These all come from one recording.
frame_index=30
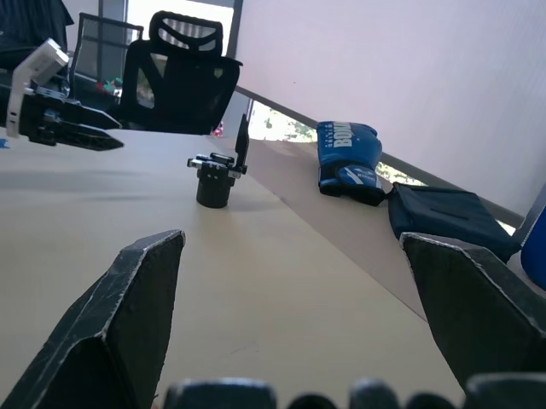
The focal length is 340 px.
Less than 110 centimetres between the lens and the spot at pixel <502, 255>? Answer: Yes.
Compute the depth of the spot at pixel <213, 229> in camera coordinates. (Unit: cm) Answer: 42.0
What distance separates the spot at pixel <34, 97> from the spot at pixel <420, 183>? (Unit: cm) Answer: 85.1
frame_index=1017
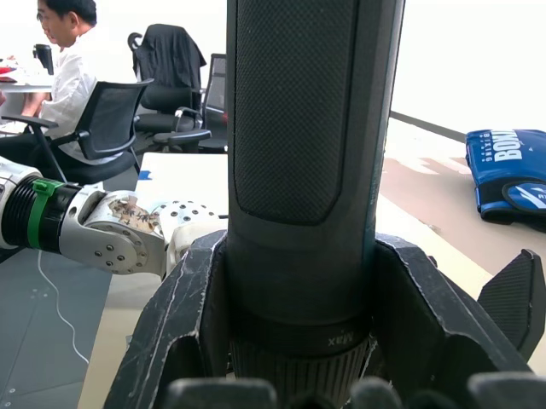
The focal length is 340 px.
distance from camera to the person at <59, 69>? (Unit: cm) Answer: 137.4
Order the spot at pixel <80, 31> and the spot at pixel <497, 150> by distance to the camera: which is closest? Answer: spot at pixel <497, 150>
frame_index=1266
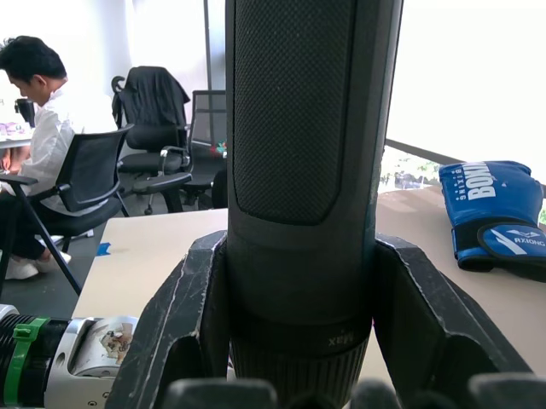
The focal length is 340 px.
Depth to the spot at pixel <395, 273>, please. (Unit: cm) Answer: 7.3
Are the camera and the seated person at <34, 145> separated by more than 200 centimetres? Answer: No.
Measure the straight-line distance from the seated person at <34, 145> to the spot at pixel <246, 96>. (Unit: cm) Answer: 166.1
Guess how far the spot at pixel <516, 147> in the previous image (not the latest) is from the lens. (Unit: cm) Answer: 58.7
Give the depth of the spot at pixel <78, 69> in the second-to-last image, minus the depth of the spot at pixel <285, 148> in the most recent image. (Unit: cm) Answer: 129.7
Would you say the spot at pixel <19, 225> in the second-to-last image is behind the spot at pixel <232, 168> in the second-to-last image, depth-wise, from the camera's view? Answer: Yes.
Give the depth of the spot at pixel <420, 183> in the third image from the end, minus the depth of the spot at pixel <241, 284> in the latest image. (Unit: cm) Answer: 82.2
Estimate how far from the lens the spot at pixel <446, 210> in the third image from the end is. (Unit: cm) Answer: 60.0
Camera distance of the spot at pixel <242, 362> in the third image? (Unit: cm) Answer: 8.7
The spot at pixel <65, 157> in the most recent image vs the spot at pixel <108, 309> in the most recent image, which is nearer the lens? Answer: spot at pixel <108, 309> in the most recent image
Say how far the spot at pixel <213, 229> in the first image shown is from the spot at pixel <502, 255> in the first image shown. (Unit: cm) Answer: 42.3
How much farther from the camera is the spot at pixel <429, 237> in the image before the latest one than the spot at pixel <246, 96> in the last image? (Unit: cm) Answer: 36.3
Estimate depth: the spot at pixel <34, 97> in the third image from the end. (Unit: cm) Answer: 37.5
